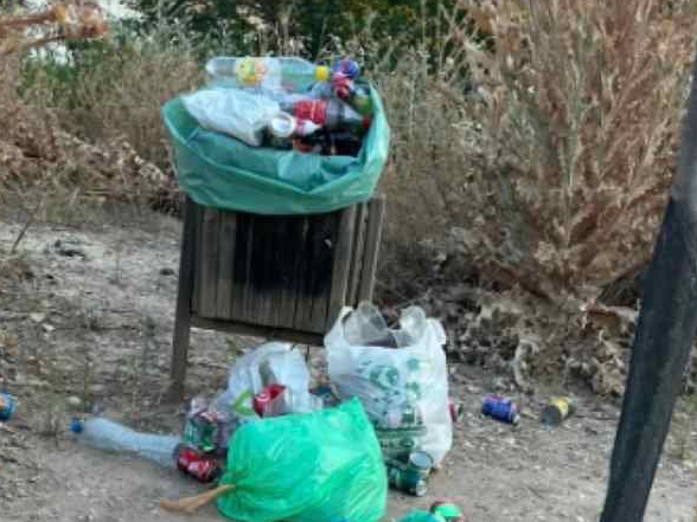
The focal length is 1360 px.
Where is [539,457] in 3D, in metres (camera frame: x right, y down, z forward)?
(0.67, 0.69, 4.68)

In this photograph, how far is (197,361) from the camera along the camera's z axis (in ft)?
16.9

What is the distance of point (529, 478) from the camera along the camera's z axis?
446cm

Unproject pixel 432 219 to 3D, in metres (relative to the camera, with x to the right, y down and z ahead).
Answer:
(0.39, -0.19, 6.36)

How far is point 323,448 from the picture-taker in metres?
3.85

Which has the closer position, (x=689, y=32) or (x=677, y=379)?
(x=677, y=379)

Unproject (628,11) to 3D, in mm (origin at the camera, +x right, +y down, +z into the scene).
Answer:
(1127, -1004, 5463)

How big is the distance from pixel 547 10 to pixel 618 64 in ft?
1.32

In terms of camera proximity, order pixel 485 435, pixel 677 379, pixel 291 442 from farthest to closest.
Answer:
1. pixel 485 435
2. pixel 291 442
3. pixel 677 379

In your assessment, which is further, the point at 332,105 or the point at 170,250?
the point at 170,250

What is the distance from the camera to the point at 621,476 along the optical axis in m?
2.87

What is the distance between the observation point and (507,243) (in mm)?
5736

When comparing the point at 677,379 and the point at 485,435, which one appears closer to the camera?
the point at 677,379

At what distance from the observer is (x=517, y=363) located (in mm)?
5395

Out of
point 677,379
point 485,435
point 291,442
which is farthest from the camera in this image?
point 485,435

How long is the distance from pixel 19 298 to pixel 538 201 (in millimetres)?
2178

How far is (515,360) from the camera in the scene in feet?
17.8

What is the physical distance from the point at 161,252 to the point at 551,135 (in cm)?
219

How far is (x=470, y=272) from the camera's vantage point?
6.04 m

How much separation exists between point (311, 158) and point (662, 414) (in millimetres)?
1886

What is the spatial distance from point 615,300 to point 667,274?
11.2ft

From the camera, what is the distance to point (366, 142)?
4.43 metres

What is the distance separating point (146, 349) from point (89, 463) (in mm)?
1156
